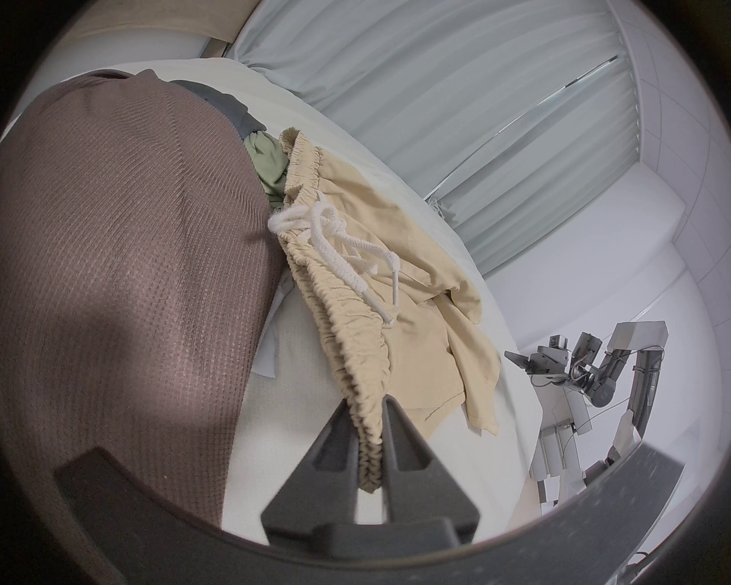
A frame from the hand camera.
pixel (458, 240) z distance from camera:
1331 mm
camera-nearest of pixel (262, 251) and pixel (544, 249):
pixel (262, 251)
pixel (265, 270) depth value:
118 mm
depth reading for pixel (431, 390):
192 mm
viewer distance to pixel (509, 280):
1889 mm
range to pixel (215, 207):
95 mm
